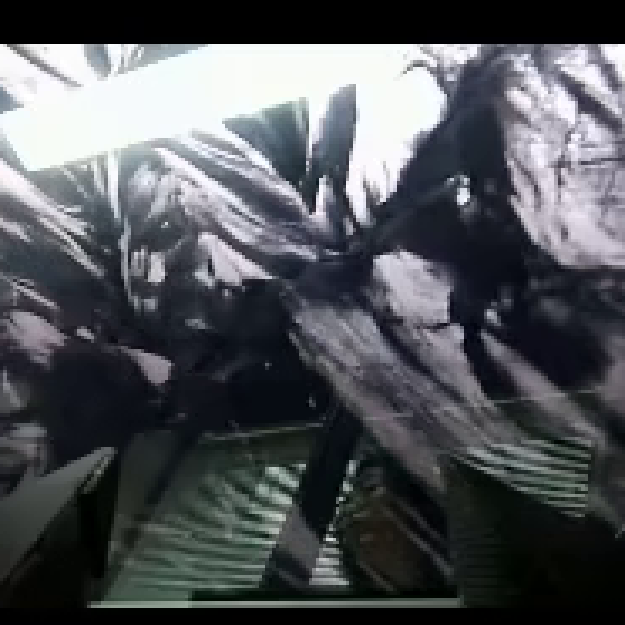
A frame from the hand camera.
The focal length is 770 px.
more distant of the spot at (72, 428) / the spot at (394, 223): the spot at (72, 428)
distance camera to the spot at (206, 193): 0.287 meters
distance camera to the spot at (596, 492): 0.319 meters
